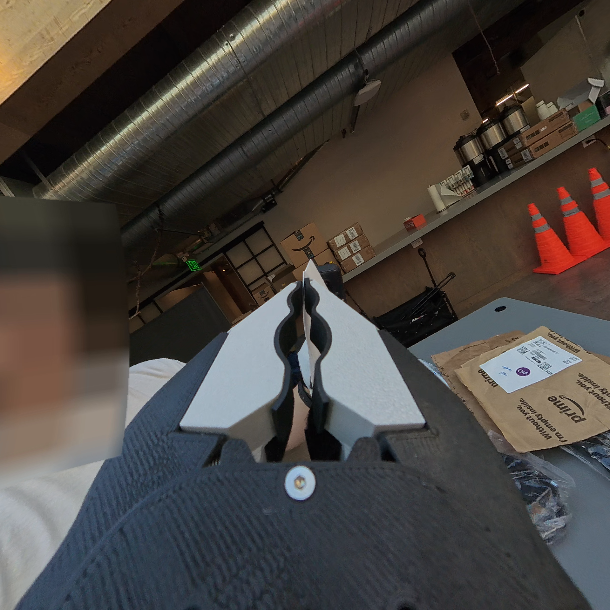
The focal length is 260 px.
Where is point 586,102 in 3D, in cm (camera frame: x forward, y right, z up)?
(227.5, 249.8, 180.3)

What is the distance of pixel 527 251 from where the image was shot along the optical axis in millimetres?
2729

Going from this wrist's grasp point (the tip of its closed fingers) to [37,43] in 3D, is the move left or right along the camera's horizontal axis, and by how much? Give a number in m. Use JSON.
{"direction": "left", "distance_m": 1.288}

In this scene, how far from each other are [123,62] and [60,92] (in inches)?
28.87

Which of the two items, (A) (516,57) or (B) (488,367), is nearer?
(B) (488,367)

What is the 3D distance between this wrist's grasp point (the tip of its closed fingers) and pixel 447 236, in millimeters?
3076

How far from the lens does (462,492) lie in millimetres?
52

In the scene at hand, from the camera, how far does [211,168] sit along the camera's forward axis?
8.356ft

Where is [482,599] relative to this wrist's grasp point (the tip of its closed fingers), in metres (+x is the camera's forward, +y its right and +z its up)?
(-0.116, 0.028, -0.056)

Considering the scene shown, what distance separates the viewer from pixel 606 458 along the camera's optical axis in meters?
0.39

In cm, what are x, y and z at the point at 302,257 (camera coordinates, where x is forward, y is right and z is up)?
(269.7, -2.2, 50.1)

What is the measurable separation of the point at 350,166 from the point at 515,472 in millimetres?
5043

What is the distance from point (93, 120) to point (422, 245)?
10.401 feet

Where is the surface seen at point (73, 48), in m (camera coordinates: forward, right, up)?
(1.263, -1.141, 1.268)

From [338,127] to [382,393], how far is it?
3.64m

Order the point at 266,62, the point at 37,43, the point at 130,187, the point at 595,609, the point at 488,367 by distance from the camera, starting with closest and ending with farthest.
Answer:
the point at 595,609, the point at 488,367, the point at 37,43, the point at 266,62, the point at 130,187

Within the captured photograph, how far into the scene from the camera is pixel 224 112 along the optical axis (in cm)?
181.1

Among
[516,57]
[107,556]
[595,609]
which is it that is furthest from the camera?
[516,57]

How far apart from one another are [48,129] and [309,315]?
9.523 ft

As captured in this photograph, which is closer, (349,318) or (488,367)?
(349,318)

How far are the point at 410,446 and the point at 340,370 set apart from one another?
2.7cm

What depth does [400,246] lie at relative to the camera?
8.246 feet

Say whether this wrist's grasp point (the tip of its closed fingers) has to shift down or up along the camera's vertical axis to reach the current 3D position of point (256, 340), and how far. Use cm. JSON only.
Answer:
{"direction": "down", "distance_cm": 2.6}

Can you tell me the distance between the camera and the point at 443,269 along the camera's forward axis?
9.207 ft

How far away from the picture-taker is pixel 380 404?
6.9 centimetres

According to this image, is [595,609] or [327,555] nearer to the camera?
[327,555]

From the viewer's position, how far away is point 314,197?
474.8 cm
